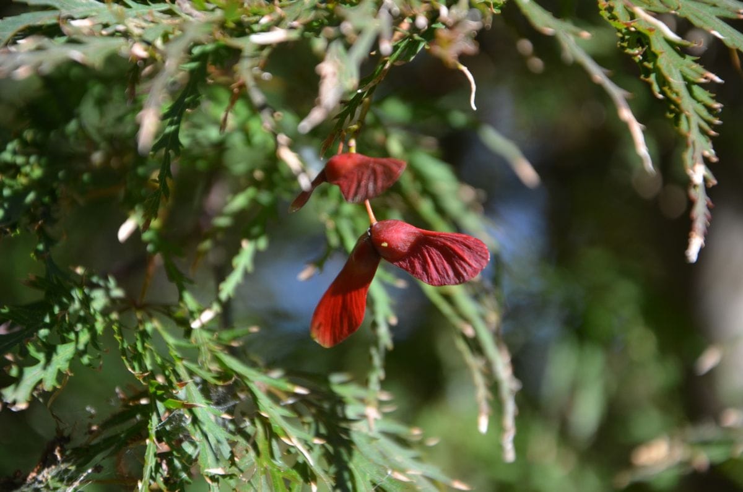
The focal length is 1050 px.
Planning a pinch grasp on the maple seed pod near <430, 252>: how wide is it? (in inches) 0.3
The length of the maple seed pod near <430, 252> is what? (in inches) 0.7
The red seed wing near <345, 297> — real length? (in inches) 0.7
